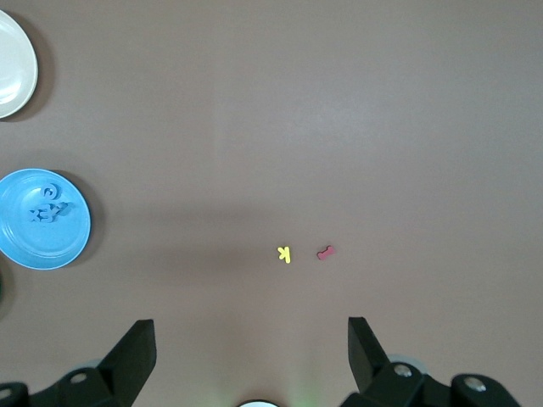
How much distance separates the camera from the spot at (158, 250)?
65.8 centimeters
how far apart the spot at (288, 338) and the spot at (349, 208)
30.0 centimeters
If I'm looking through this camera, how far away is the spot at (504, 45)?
59.2 centimeters
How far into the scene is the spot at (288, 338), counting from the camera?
68.4 centimeters
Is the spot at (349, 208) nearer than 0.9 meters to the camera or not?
Yes
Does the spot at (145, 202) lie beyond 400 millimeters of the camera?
Yes
